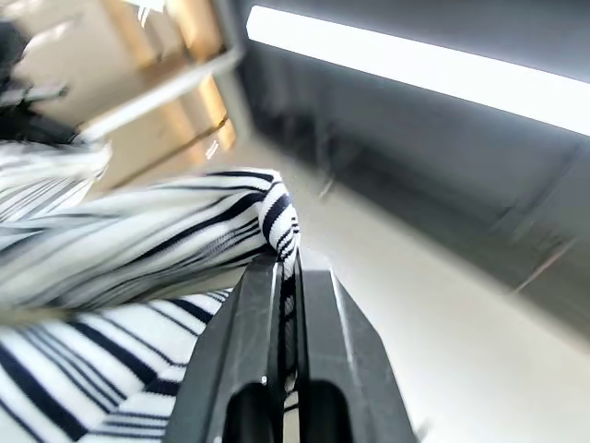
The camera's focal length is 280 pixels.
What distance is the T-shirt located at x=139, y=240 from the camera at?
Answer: 110 millimeters.
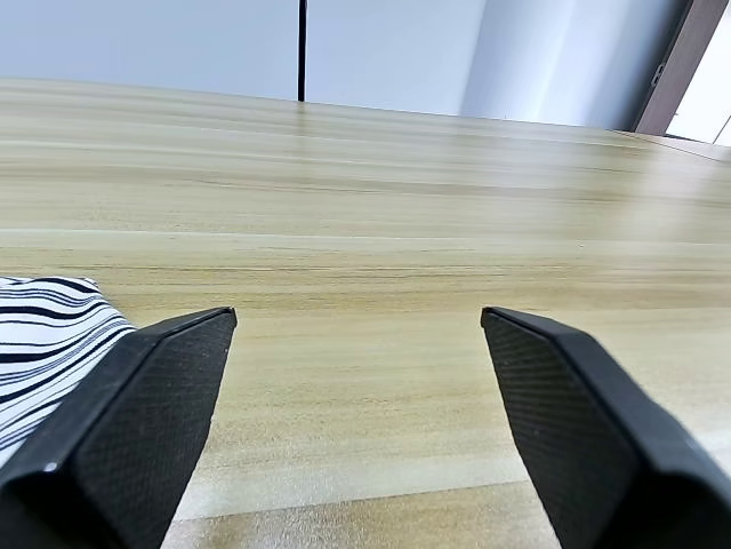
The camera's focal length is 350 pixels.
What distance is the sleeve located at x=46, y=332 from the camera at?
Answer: 133 millimeters.
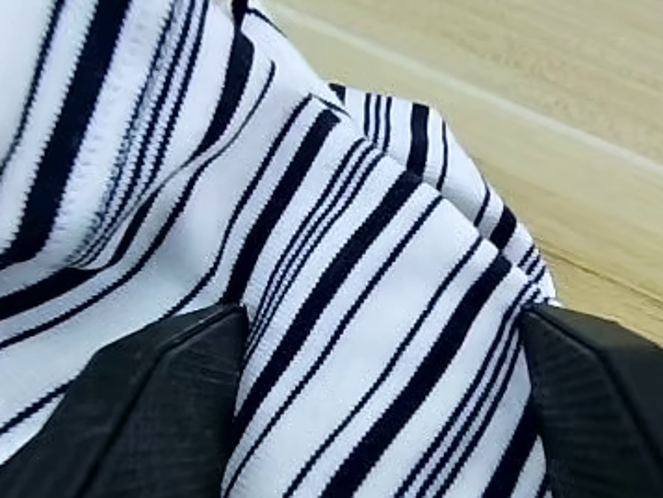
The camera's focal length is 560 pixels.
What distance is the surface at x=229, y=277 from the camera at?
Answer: 101 millimeters.
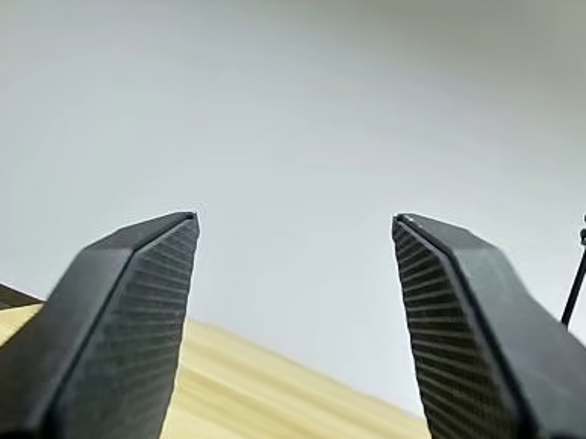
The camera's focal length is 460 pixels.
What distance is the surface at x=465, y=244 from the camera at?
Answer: 75 millimeters.
